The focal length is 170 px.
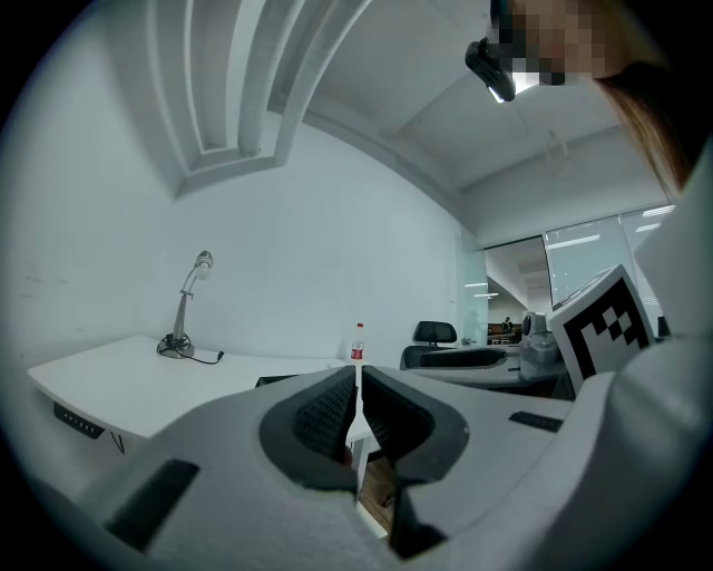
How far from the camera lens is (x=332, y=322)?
96.2cm

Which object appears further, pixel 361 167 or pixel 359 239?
pixel 361 167

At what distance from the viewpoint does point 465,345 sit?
5.212 ft

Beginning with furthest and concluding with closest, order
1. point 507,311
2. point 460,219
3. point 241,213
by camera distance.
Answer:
point 507,311
point 460,219
point 241,213

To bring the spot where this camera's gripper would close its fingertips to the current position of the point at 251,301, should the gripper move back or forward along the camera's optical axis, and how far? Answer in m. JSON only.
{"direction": "forward", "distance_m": 0.640}

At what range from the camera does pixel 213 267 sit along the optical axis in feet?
2.199

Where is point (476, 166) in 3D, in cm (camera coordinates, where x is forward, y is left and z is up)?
(205.2, -193.2, 191.8)

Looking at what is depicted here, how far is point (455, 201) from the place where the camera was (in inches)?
93.50

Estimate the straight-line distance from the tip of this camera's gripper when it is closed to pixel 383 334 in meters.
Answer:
1.096

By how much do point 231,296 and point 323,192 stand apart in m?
0.837

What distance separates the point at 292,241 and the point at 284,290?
0.278 m

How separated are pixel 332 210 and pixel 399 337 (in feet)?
3.371

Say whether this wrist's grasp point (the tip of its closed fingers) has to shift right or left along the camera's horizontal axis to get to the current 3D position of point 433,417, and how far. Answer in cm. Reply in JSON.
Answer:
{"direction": "right", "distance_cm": 1.9}

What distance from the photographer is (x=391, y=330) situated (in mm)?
1188

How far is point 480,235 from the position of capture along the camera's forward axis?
7.613ft

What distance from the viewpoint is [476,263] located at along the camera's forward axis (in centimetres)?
206.9

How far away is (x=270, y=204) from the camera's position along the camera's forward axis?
0.843m

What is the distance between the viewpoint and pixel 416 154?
1.947m

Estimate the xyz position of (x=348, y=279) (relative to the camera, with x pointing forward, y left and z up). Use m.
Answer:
(1.045, 0.057, 0.033)

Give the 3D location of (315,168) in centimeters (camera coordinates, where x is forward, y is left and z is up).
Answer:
(101.2, 28.7, 80.3)

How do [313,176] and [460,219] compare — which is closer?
[313,176]

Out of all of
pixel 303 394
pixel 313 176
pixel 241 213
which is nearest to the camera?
pixel 303 394

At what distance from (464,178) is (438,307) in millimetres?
2481

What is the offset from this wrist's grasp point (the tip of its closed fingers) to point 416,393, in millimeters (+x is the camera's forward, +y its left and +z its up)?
(-44, -19, 4)

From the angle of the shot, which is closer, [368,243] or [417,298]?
[368,243]

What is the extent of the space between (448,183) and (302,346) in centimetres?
306.6

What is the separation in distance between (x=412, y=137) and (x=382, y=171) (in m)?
1.254
